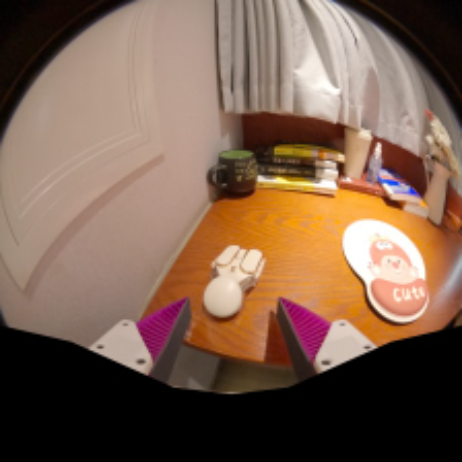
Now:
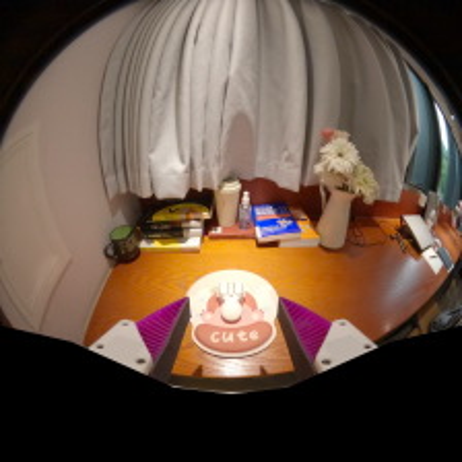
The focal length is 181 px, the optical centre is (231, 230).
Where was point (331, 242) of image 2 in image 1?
[434, 216]
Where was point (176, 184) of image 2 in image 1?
[329, 105]
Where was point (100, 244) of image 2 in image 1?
[204, 161]
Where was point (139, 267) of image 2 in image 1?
[257, 203]
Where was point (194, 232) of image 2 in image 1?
[330, 173]
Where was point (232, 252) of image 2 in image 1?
[368, 205]
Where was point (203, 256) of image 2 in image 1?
[340, 202]
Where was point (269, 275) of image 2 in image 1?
[407, 234]
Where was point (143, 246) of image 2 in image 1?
[261, 180]
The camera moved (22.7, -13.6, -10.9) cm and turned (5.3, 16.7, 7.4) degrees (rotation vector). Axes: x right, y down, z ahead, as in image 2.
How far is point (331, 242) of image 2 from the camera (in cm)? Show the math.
Match in image 1: (434, 216)
Lens distortion: too large to triangulate
Depth by eye ≈ 55.8 cm
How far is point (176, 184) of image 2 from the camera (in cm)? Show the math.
Match in image 1: (329, 105)
Lens distortion: too large to triangulate
Depth by eye ≈ 44.0 cm
